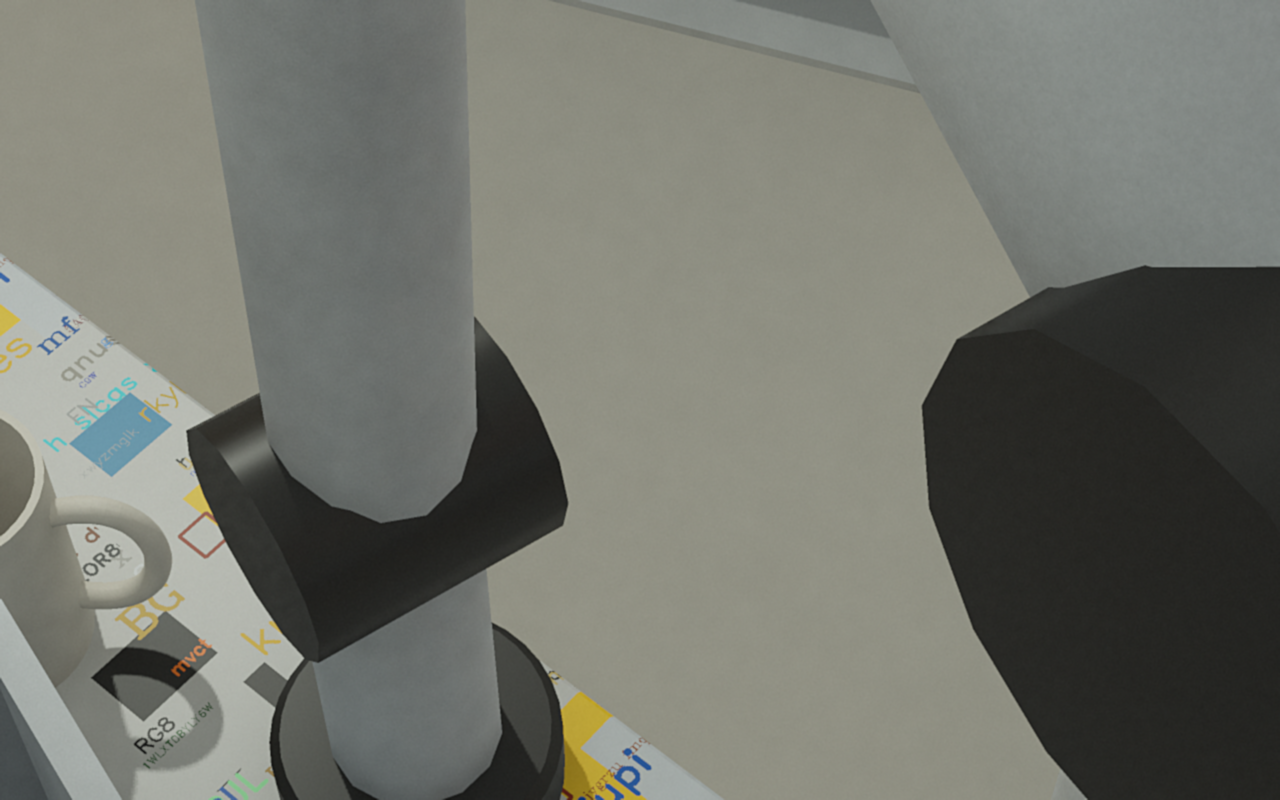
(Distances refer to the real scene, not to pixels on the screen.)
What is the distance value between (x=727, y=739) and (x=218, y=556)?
87.7 cm

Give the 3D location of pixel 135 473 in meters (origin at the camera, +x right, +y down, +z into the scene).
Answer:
(-0.196, 0.029, 0.968)

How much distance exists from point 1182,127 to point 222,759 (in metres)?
0.69

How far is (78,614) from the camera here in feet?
2.97

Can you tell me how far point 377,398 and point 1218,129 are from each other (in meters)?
0.41

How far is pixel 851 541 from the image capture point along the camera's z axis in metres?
1.87

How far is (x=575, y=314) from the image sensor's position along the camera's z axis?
199.5 centimetres

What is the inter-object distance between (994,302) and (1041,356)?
69.30 inches

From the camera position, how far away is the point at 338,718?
813mm

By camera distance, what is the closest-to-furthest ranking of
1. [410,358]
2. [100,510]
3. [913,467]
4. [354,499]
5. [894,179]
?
[410,358] < [354,499] < [100,510] < [913,467] < [894,179]

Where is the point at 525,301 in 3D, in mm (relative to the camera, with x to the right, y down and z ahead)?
(-92, -79, 2002)

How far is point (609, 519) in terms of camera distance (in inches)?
74.09

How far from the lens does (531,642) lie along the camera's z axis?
5.972 feet

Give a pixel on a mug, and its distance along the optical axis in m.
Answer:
(50, 558), 0.867 m

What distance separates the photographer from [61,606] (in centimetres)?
88.8

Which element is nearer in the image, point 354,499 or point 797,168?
point 354,499

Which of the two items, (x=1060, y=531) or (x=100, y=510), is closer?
(x=1060, y=531)

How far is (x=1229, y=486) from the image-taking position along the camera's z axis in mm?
240
